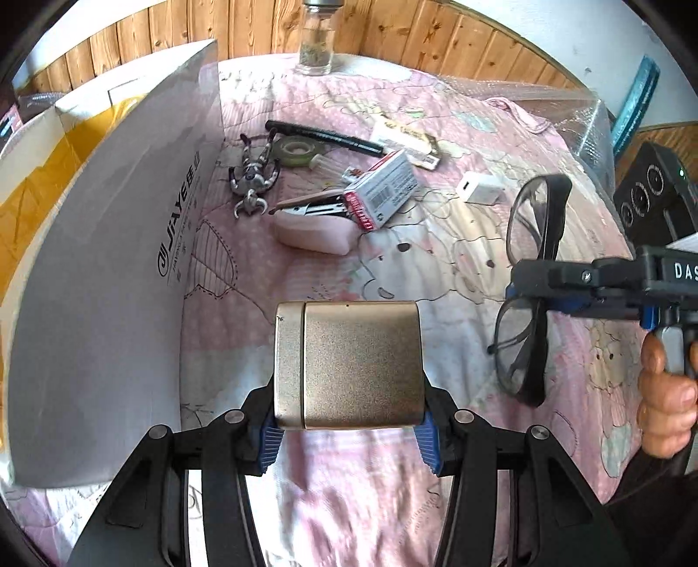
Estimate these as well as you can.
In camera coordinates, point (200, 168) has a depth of 17.1 centimetres.
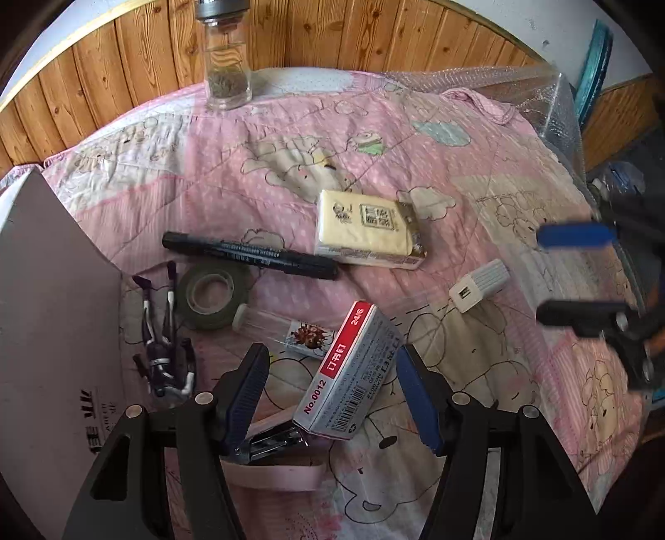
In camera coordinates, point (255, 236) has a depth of 18.2 centimetres.
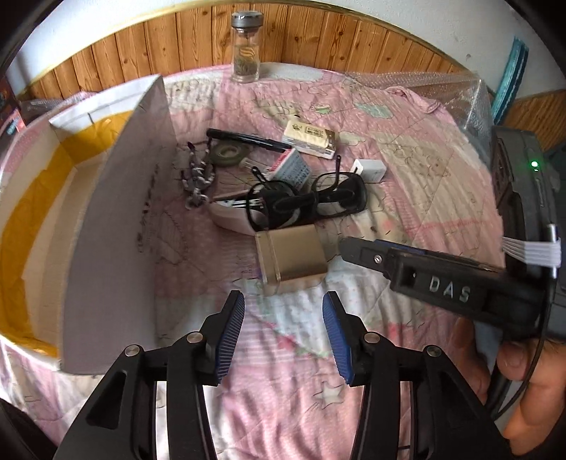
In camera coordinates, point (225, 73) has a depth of 42.2 centimetres.
